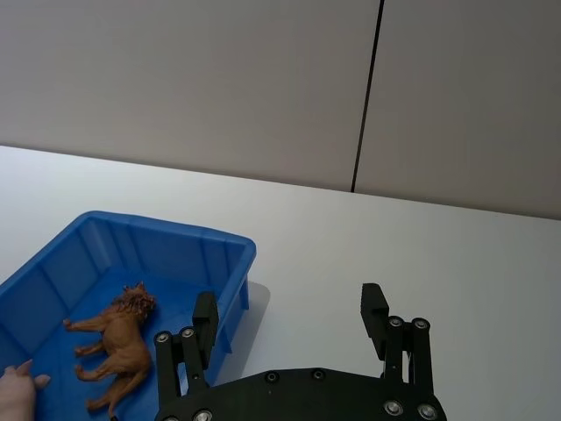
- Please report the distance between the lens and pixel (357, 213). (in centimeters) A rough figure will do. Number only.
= 45
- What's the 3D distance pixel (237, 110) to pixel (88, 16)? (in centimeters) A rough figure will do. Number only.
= 22
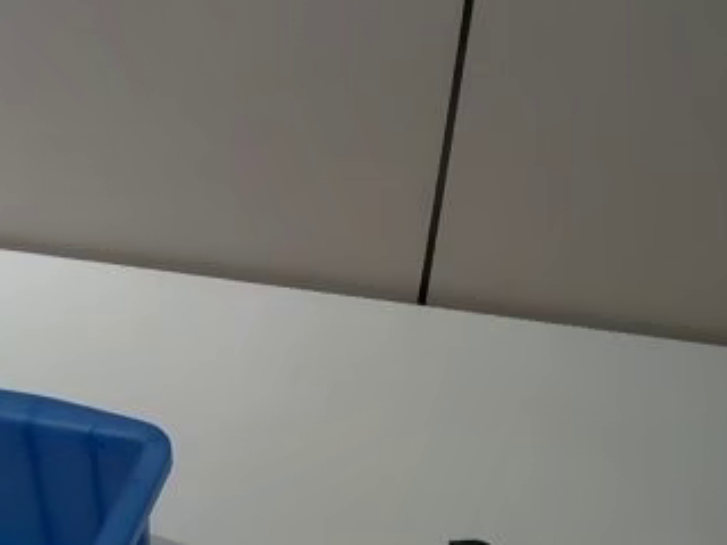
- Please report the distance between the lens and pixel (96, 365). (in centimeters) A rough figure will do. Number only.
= 43
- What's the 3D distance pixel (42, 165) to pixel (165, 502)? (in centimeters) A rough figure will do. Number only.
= 22
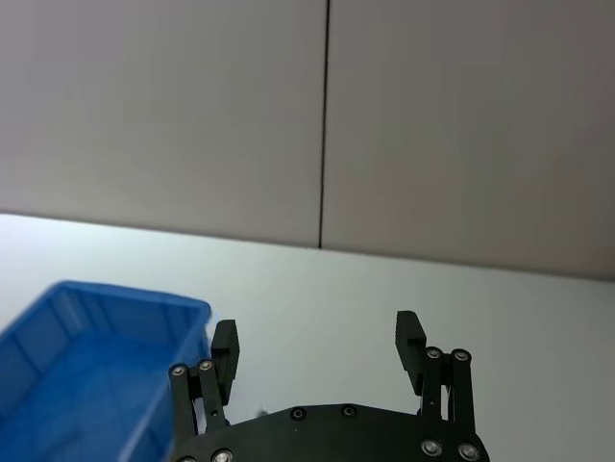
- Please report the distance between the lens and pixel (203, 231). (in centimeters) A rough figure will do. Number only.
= 59
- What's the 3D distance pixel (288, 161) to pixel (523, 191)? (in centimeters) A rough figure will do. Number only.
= 30
